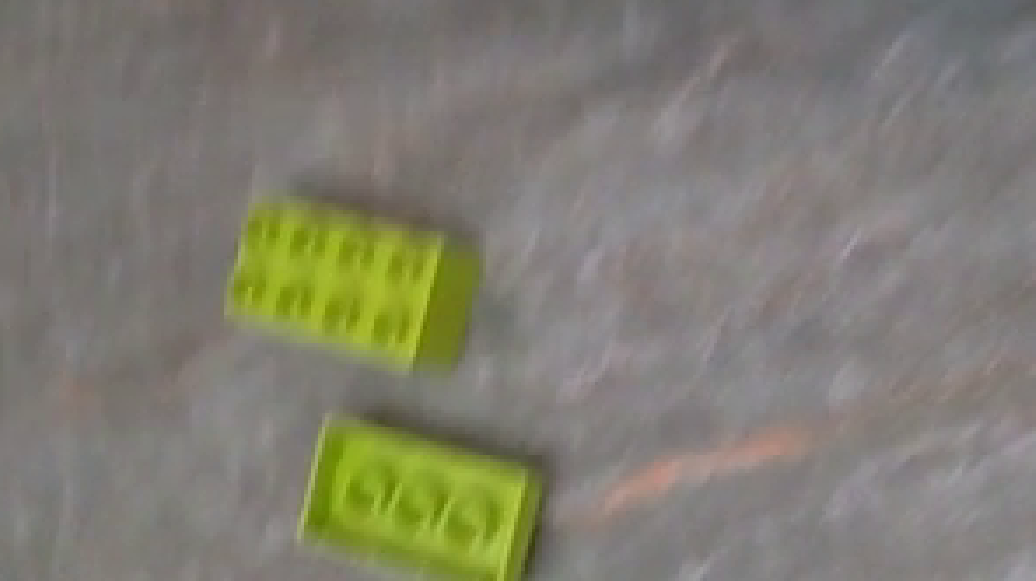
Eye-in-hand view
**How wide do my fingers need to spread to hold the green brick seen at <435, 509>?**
1.3 in

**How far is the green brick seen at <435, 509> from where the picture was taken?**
13.7 in

